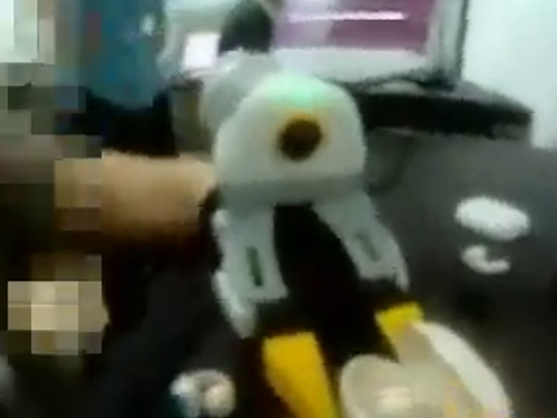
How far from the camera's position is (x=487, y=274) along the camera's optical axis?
0.859ft

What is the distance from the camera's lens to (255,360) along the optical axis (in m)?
0.206

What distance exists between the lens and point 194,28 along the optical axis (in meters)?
2.603

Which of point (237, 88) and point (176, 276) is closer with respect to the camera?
point (237, 88)

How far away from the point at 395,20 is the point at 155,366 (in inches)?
28.55

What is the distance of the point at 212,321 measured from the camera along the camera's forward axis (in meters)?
0.241

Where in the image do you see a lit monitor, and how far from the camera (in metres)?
(370, 4), 0.747 metres

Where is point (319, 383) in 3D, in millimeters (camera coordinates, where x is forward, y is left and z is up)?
(148, -13, -66)

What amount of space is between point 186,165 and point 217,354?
0.151 meters

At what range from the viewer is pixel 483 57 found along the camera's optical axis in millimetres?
1815

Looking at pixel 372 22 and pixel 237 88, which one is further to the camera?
pixel 372 22

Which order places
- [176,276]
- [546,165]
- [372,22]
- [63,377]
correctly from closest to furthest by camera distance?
[63,377] → [176,276] → [546,165] → [372,22]

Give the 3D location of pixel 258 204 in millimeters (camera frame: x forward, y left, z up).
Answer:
(214, 10, 3)

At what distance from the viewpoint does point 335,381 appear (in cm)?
15.5

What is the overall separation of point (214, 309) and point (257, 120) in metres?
0.123

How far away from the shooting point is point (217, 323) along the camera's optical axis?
23.8 centimetres

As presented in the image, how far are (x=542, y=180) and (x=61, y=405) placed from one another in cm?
56.4

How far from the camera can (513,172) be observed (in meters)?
0.496
